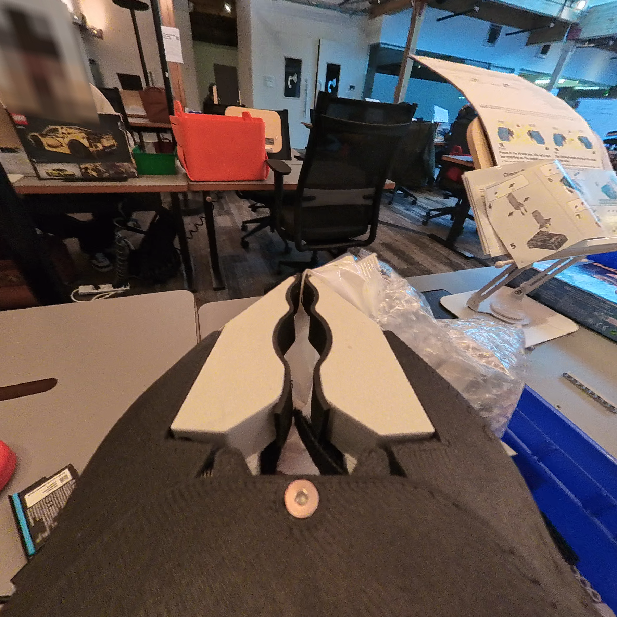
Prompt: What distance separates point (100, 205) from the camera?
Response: Roughly 128.8cm from the viewpoint.

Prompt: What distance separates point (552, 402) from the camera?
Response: Roughly 39.7cm from the viewpoint.

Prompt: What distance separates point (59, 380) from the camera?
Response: Roughly 31.5cm from the viewpoint.

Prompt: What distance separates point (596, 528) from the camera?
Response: Roughly 23.2cm from the viewpoint.

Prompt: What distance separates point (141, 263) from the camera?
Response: Roughly 170.4cm from the viewpoint.

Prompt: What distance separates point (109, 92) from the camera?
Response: Roughly 262.0cm from the viewpoint.

